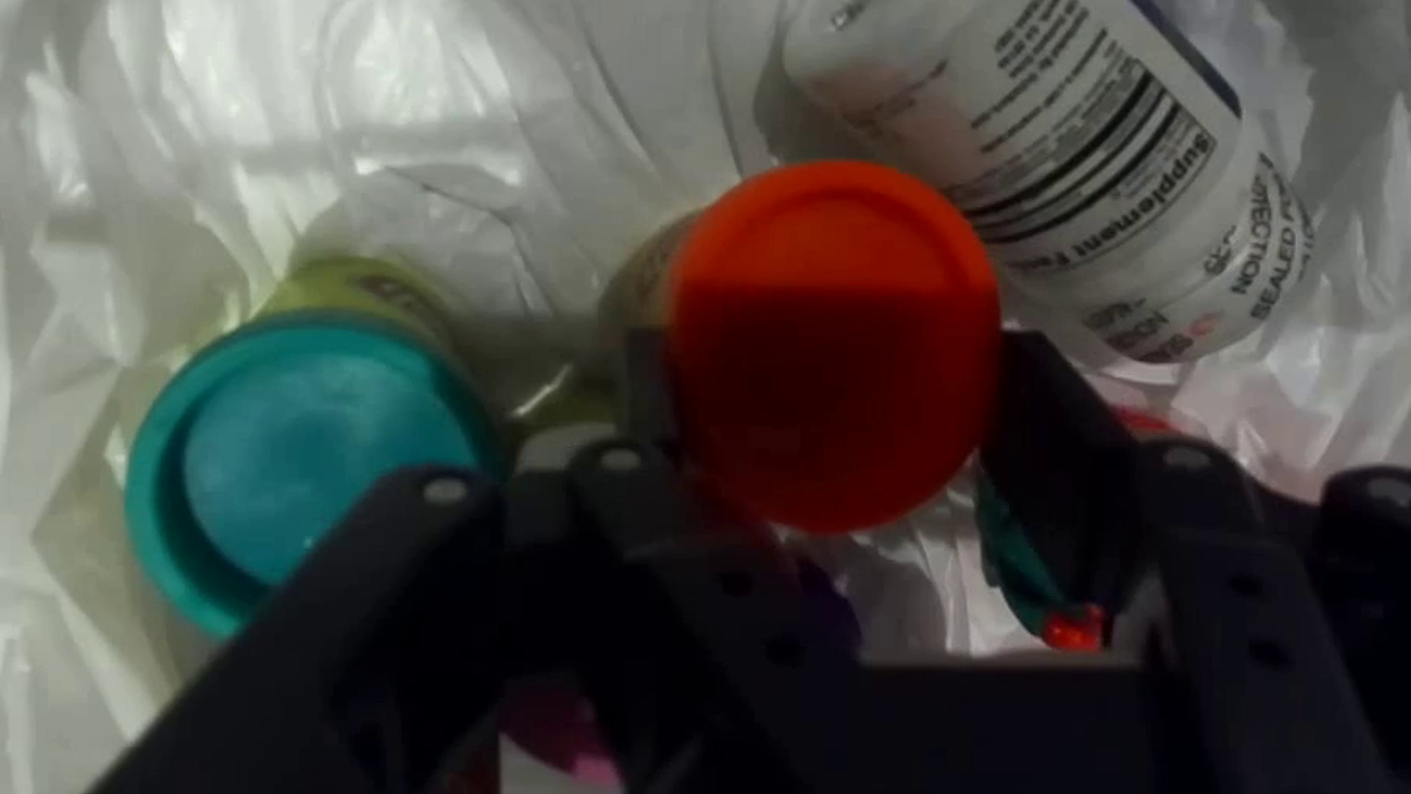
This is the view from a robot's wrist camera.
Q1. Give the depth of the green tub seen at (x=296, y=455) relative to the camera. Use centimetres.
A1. 15.5 cm.

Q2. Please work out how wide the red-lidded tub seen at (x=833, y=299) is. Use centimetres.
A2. 4.6 cm.

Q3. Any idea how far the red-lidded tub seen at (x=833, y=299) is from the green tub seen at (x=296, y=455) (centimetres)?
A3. 7.6 cm.

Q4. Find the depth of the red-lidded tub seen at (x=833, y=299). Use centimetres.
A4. 15.7 cm.

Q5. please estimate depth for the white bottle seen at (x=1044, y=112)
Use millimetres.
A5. 162 mm.

